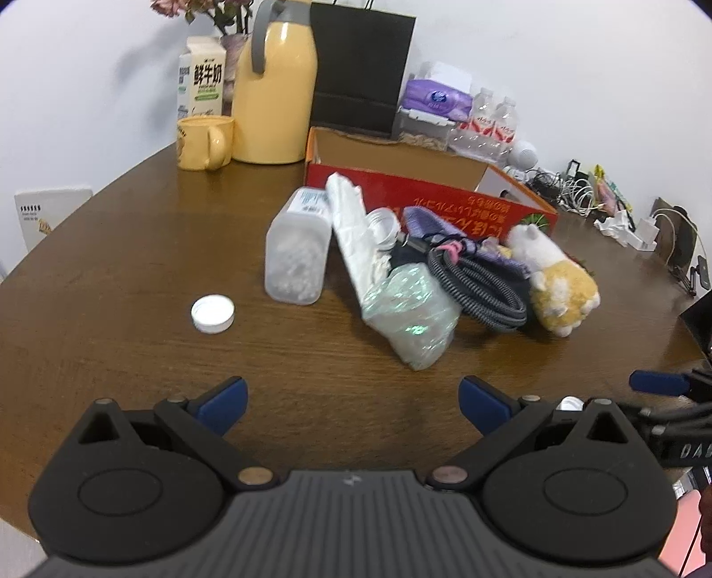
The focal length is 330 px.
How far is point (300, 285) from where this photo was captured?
0.241m

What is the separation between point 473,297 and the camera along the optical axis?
0.209 metres

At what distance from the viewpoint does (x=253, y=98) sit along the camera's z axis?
17.47 inches

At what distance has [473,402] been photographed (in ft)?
0.406

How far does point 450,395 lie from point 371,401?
0.054 metres

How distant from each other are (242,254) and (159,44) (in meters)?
0.718

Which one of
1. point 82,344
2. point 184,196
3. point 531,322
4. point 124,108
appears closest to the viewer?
point 82,344

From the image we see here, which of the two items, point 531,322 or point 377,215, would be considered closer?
point 531,322

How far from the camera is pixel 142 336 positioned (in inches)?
7.67

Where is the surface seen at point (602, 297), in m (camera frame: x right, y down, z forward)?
(0.349, 0.000, 0.372)

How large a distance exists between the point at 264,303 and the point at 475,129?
69.2cm

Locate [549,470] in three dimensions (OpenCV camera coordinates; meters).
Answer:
(0.041, 0.037, 0.055)

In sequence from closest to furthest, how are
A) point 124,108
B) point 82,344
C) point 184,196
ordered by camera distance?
point 82,344 < point 184,196 < point 124,108

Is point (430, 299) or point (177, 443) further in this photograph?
point (430, 299)

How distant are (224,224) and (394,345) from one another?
0.231 meters

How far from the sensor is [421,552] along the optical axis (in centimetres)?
4.0

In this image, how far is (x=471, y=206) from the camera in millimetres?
358

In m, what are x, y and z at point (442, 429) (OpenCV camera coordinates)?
(0.053, 0.080, 0.185)

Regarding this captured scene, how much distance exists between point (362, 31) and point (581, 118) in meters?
0.660

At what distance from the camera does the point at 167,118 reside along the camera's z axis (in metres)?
0.647

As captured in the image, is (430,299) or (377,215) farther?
(377,215)

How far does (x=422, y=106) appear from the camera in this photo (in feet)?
1.888

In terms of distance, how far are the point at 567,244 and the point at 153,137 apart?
38.17 inches
